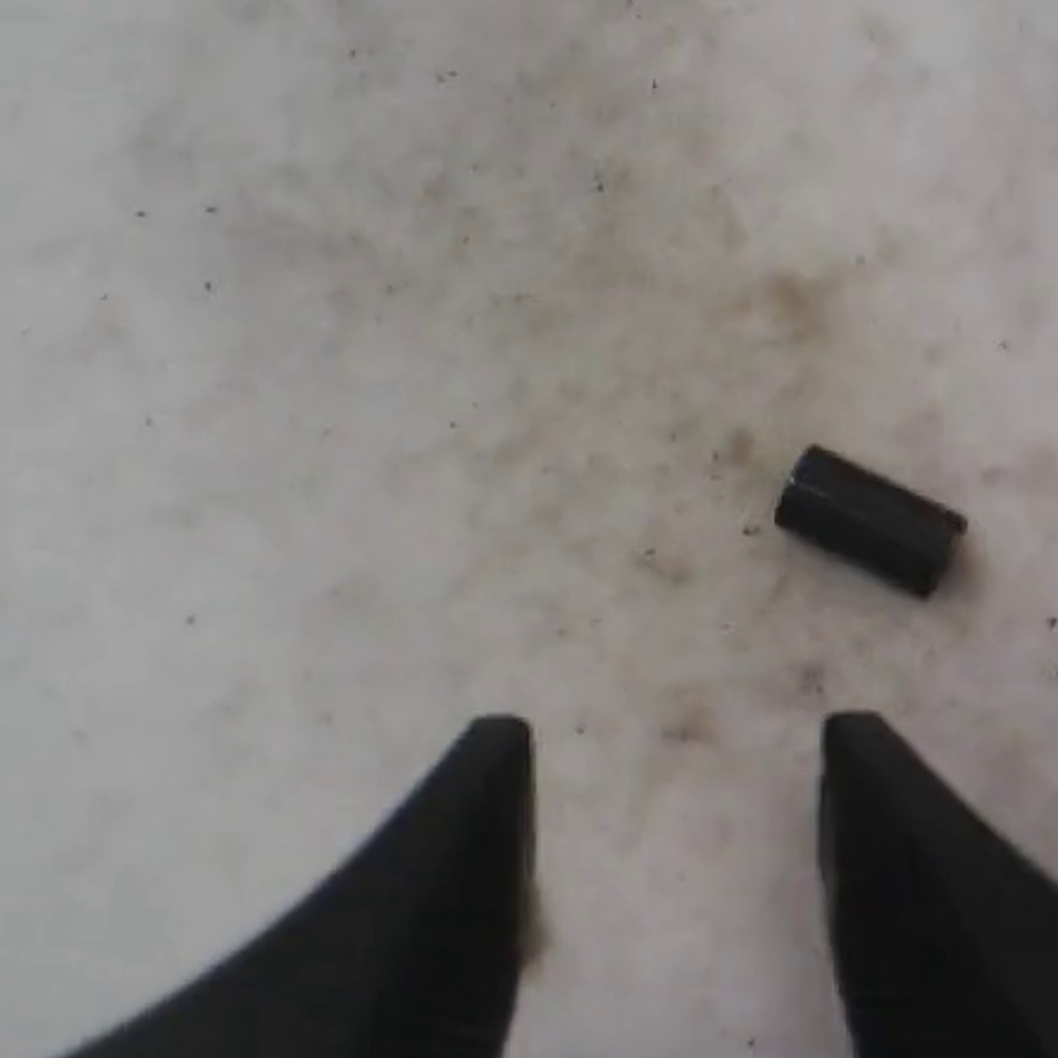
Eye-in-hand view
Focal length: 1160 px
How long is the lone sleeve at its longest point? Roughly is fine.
0.03 m
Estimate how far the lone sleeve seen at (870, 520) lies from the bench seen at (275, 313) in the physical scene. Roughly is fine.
0.13 m
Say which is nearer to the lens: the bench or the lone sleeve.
the lone sleeve
